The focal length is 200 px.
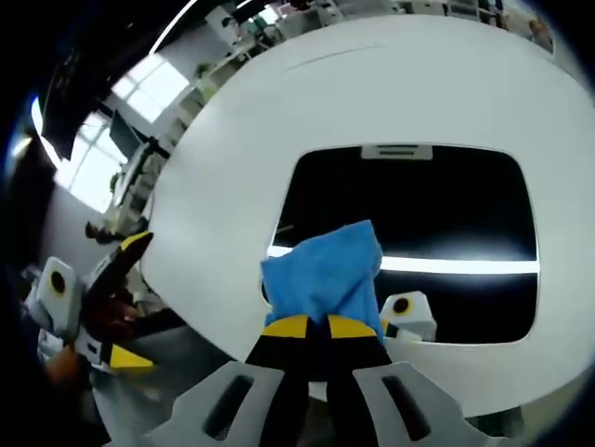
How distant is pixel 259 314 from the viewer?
15.9 centimetres

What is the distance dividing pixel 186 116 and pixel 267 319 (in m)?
5.03

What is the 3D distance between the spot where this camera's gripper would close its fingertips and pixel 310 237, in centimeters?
5.9

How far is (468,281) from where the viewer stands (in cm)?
9.3

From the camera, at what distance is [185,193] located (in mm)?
333

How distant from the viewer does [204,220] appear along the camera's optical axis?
0.844ft

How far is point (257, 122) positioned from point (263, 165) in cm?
12.9

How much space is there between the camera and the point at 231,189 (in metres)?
0.25

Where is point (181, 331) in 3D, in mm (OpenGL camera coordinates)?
(-171, -140, -197)

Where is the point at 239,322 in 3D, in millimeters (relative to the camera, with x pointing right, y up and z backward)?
(-66, -91, -165)

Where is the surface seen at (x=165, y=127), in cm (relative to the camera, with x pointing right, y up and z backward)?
(-331.5, 232.6, -317.2)

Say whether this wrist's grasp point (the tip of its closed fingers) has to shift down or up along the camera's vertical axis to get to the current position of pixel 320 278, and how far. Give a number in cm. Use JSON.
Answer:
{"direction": "up", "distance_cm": 2.6}

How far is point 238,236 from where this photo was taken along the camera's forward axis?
20.8 cm

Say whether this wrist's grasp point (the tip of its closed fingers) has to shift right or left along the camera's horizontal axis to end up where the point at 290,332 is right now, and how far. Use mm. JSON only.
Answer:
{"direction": "left", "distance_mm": 20}

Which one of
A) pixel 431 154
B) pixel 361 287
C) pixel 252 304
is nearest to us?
pixel 361 287

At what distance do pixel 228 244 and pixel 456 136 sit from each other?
270mm

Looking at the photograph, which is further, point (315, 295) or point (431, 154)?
point (431, 154)

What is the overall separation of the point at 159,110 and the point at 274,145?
16.567ft

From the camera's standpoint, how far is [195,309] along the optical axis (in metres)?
0.20

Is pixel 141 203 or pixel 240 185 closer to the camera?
pixel 240 185

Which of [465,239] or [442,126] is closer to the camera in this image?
[465,239]

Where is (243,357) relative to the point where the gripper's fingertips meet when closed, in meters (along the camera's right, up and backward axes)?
(-0.073, -0.067, -0.021)

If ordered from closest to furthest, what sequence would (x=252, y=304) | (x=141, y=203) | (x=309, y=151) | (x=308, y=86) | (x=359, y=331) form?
(x=359, y=331) → (x=252, y=304) → (x=309, y=151) → (x=308, y=86) → (x=141, y=203)

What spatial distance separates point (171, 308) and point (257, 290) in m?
0.18

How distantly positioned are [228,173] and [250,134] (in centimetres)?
8.1

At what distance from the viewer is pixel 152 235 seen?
0.619 feet

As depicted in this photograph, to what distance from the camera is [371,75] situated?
226mm
